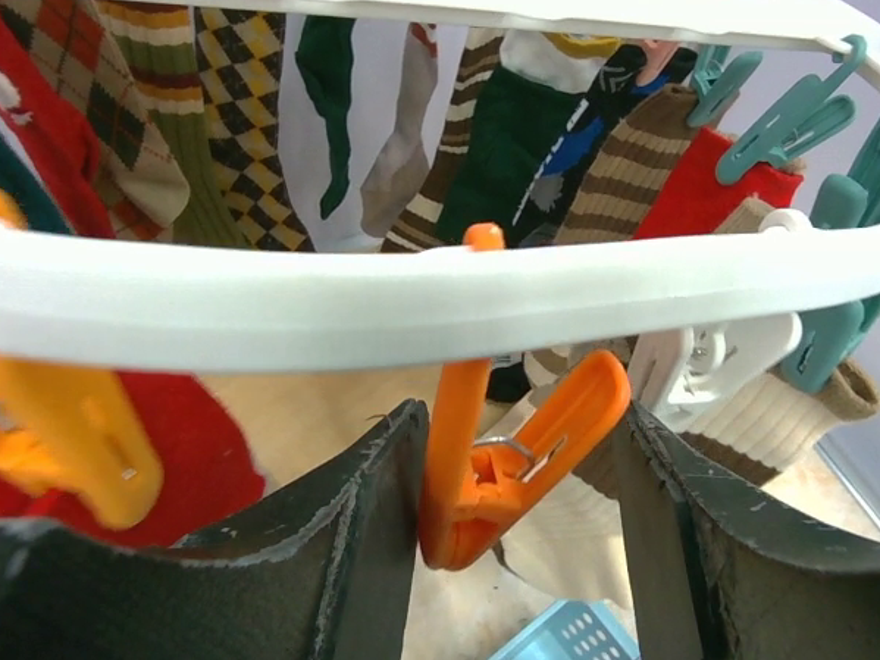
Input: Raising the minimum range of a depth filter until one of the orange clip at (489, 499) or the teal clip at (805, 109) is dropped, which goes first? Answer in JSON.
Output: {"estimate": "the orange clip"}
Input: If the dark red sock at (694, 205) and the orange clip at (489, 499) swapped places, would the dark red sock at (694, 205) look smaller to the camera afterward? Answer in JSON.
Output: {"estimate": "no"}
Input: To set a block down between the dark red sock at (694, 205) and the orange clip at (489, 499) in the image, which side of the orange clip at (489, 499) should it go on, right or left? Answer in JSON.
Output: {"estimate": "right"}
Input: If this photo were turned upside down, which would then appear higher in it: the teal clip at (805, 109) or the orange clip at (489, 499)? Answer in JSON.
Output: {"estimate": "the orange clip"}
